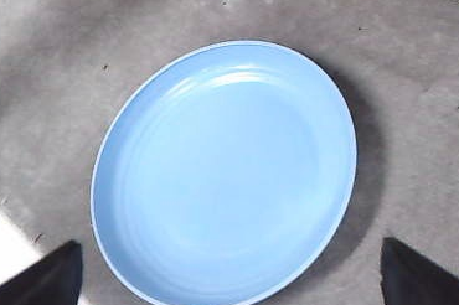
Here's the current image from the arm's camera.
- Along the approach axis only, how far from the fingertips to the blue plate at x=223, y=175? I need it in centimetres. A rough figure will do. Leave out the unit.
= 25
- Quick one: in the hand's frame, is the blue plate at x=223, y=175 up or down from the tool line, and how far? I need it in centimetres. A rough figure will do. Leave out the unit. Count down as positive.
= 11
